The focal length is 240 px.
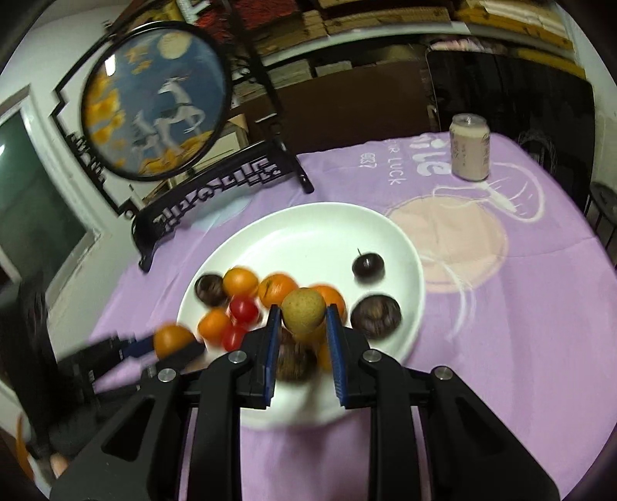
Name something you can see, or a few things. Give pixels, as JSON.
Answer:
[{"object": "small yellow-brown fruit", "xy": [303, 312]}]

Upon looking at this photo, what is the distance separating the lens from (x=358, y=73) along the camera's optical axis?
73.6 cm

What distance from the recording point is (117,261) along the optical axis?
1.015m

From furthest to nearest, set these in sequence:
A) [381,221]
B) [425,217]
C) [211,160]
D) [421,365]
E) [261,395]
[211,160] > [425,217] > [381,221] > [421,365] > [261,395]

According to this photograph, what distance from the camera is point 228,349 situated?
0.193m

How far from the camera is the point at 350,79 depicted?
30.02 inches

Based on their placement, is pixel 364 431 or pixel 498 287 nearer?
pixel 364 431

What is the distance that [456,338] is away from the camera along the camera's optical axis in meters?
0.157

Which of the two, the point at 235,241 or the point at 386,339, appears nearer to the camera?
the point at 386,339

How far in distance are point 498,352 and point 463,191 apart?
22.6 centimetres

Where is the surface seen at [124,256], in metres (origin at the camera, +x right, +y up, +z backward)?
(-1.023, -0.027, -1.055)

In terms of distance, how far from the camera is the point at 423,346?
0.166 metres

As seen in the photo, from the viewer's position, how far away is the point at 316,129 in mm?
955

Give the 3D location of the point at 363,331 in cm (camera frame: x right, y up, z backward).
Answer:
(4.5, -6.1, -17.1)

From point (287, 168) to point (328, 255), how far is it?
24.2 centimetres

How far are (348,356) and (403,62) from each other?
3.374 ft

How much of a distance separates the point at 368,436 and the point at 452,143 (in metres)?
0.363

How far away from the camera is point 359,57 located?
0.743 meters
